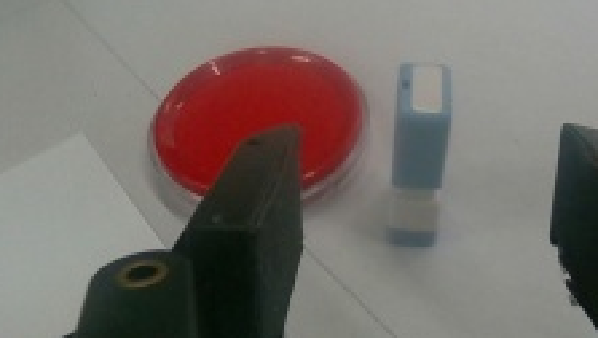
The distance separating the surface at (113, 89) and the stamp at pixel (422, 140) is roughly 15.4 cm.
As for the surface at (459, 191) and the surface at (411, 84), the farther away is the surface at (459, 191).
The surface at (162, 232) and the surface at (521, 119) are 13.9 cm apart.
